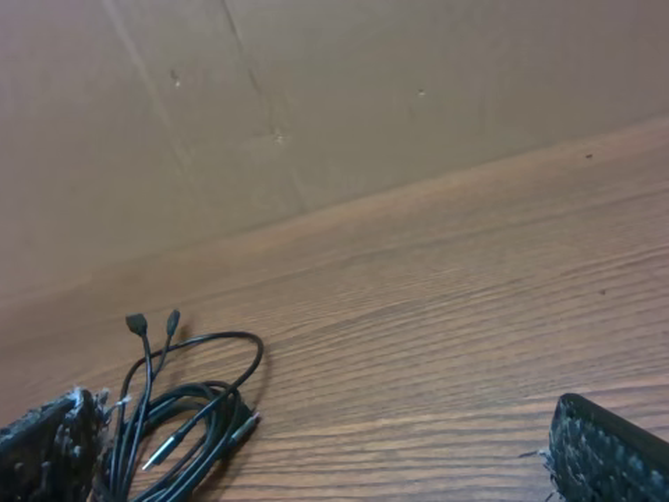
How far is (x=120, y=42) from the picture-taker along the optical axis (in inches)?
22.13

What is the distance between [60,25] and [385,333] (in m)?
0.553

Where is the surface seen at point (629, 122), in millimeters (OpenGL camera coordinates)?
(359, 157, -546)

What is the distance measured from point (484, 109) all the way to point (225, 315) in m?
0.394

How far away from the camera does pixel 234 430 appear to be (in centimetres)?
32.3

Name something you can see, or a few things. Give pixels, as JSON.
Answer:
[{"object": "cables", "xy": [186, 406]}]

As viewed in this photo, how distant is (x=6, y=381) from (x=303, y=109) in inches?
19.23

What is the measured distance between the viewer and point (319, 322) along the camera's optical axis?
0.417 metres

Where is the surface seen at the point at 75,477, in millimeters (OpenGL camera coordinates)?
(-48, -42, -83)

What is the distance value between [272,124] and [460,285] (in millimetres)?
340

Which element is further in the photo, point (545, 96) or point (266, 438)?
point (545, 96)

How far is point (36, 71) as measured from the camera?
59.1cm

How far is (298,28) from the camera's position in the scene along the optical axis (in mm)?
533

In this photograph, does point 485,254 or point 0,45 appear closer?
point 485,254

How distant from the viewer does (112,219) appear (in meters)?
0.695

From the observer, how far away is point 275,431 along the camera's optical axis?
0.324 meters

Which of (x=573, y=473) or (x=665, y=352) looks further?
(x=665, y=352)

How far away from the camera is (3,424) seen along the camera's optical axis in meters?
0.455
